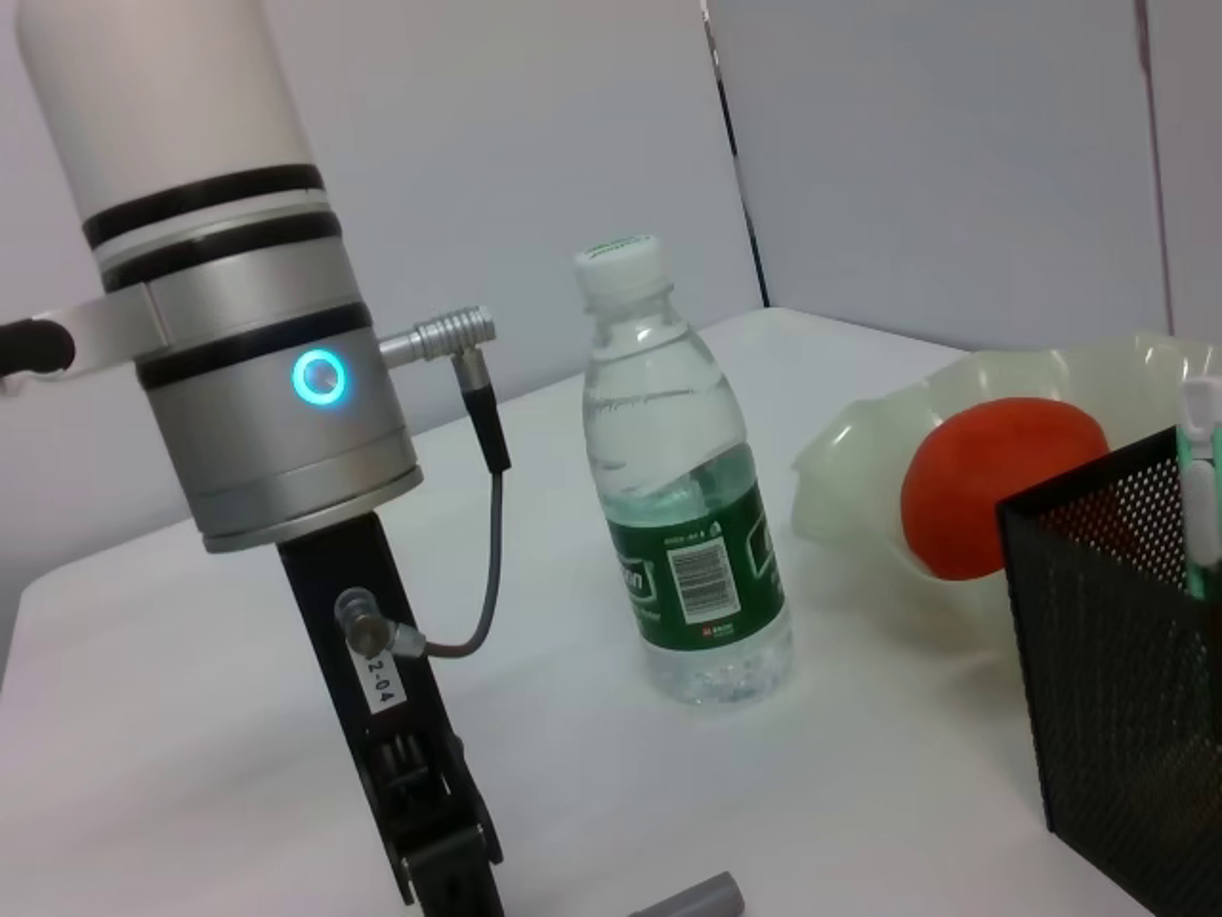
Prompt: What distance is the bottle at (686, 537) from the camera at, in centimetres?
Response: About 41.2 centimetres from the camera.

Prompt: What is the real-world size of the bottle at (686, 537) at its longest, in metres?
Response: About 0.178 metres.

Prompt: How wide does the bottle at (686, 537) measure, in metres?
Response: Roughly 0.059 metres.

